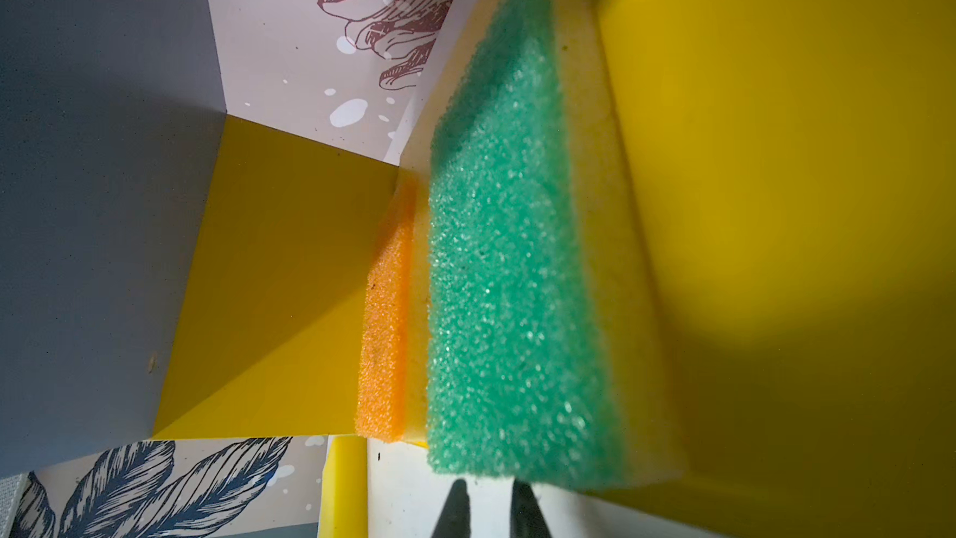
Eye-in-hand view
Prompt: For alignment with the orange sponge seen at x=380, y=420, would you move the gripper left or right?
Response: Left.

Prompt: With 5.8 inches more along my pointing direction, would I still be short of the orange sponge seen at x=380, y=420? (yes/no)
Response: No.

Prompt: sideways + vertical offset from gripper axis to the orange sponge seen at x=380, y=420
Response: Left: 1.9 inches, down: 1.4 inches.

